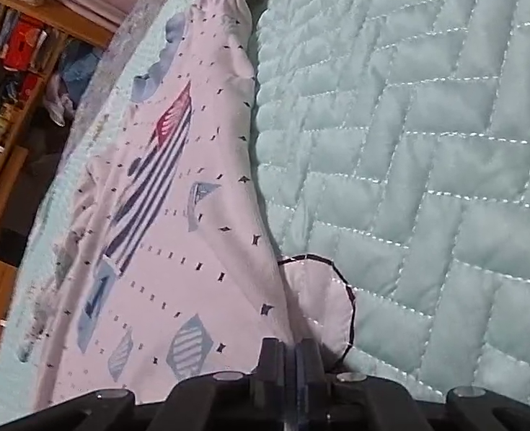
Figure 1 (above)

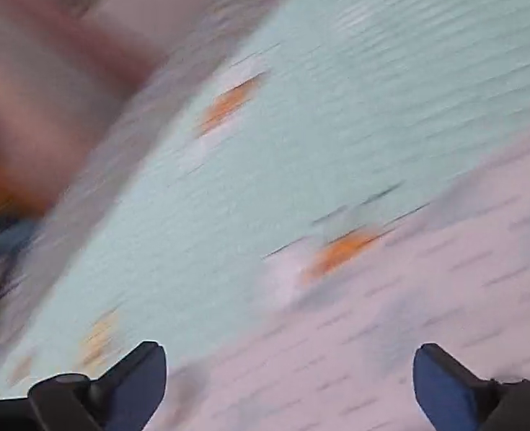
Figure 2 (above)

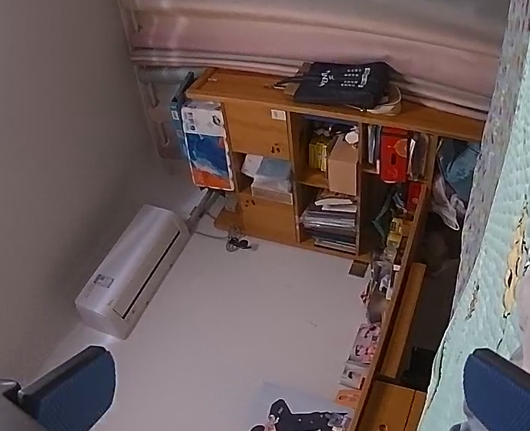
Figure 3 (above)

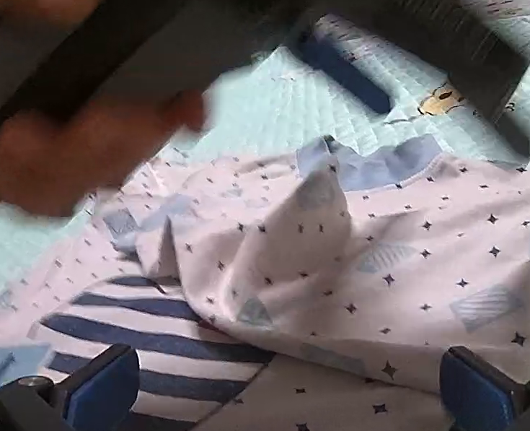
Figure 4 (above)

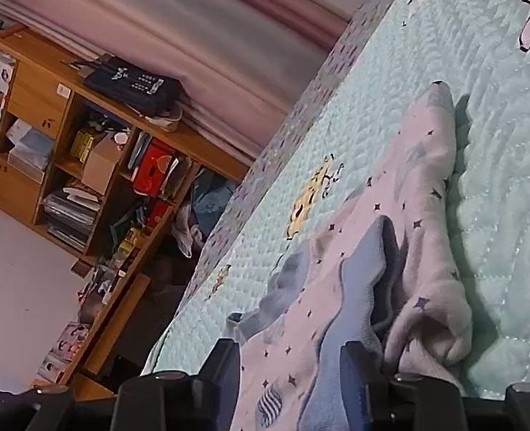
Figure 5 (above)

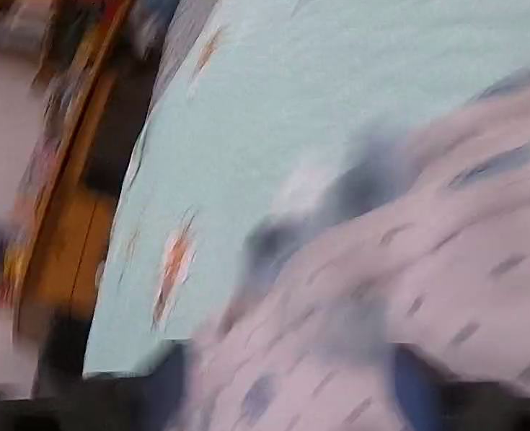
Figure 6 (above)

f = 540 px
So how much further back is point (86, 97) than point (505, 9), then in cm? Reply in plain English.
Something like 193.2 centimetres.
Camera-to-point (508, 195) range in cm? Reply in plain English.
Approximately 14.5 centimetres.
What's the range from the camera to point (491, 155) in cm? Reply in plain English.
The camera is 15.9 centimetres from point (491, 155).
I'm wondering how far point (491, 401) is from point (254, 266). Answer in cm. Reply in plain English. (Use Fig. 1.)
About 10.8 centimetres apart.
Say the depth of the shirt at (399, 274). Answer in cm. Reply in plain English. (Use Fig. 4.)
Its depth is about 22.8 centimetres.
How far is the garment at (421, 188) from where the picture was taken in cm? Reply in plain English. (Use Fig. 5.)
Somewhere near 19.1 centimetres.
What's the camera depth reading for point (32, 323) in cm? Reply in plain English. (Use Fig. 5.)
Roughly 245.3 centimetres.
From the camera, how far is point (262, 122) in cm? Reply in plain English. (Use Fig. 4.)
Approximately 61.9 centimetres.
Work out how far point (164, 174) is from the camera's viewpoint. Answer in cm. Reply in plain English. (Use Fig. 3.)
Depth: 364.4 centimetres.
